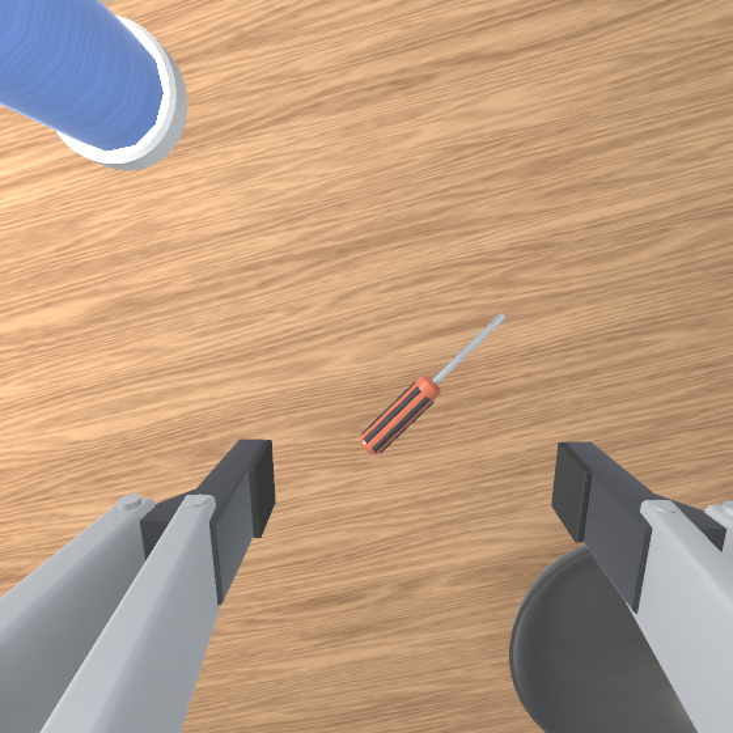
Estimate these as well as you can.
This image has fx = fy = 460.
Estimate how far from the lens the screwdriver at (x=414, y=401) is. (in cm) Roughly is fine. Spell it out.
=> Thirty-two centimetres
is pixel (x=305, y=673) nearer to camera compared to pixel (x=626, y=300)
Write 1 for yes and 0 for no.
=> 0
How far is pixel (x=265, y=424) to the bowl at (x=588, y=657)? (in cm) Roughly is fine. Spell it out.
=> Thirty-one centimetres
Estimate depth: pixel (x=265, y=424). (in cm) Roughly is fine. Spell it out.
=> Thirty-four centimetres
